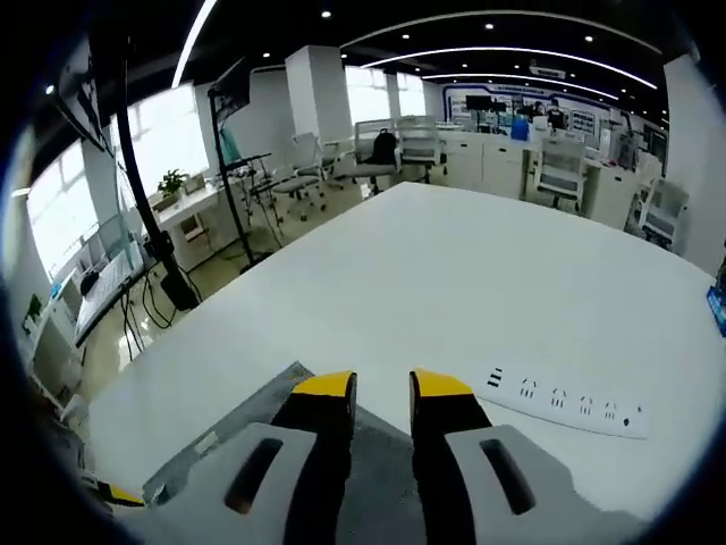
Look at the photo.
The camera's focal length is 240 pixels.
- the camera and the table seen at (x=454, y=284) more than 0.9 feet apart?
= Yes
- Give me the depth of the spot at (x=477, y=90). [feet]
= 16.0
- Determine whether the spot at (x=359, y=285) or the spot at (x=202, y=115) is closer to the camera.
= spot at (x=359, y=285)
